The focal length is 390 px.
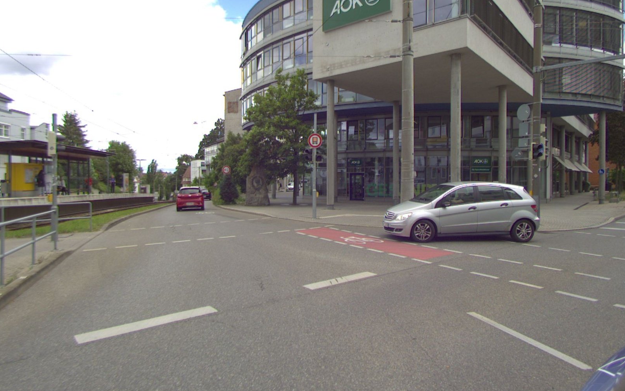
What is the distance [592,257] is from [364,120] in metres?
24.8

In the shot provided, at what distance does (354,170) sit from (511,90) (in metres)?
12.8

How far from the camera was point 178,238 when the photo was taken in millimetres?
10642

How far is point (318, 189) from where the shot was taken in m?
36.3

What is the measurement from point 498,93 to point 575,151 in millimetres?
27146

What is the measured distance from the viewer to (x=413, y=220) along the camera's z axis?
10399mm

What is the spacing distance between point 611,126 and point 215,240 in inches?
1600

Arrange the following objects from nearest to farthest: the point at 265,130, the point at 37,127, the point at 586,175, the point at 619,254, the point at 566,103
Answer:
the point at 619,254
the point at 265,130
the point at 566,103
the point at 37,127
the point at 586,175

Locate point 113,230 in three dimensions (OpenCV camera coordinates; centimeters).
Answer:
(-642, 109, 1236)

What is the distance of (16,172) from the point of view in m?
21.7

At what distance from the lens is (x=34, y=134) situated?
161ft

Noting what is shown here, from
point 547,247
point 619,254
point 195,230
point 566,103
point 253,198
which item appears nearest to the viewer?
point 619,254

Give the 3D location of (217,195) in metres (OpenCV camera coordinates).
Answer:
(-7.68, 0.01, 31.01)

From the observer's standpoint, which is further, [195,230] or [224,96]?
[224,96]

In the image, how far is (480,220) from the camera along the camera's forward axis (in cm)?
1052

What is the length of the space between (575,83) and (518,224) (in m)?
23.2

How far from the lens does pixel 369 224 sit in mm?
13728

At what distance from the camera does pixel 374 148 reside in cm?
3151

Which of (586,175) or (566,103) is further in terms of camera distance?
(586,175)

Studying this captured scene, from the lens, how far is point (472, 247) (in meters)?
9.42

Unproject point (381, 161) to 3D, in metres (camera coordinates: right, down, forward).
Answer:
(5.63, -2.67, 32.08)

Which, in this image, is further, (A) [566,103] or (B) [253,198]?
(A) [566,103]

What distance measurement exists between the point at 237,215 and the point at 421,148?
17.6 meters
